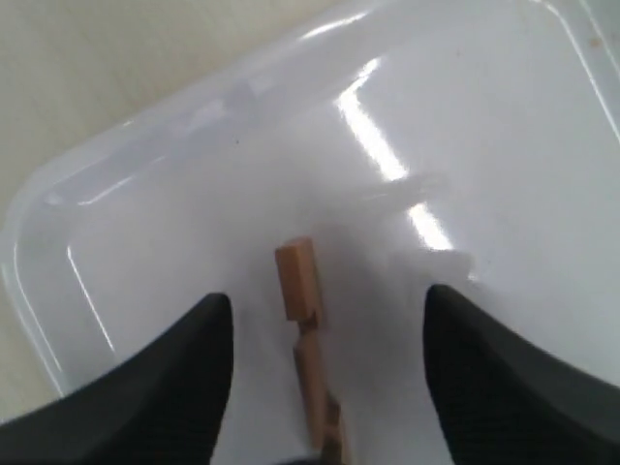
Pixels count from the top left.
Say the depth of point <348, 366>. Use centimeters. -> Depth: 14.4 cm.
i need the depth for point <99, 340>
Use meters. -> Roughly 0.149 m from the viewpoint.
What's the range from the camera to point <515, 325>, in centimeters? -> The camera is 13.9 cm from point <515, 325>.
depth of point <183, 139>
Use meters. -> It's 0.144 m away.
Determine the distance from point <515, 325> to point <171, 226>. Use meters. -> Straight line: 0.106 m.
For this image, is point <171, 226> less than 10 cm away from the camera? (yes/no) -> No
